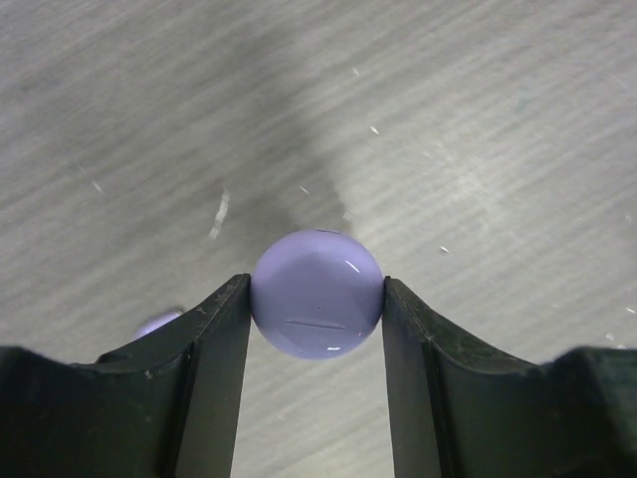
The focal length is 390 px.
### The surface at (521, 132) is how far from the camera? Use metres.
0.187

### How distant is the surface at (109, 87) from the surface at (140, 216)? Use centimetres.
5.7

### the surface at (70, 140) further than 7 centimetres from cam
Yes

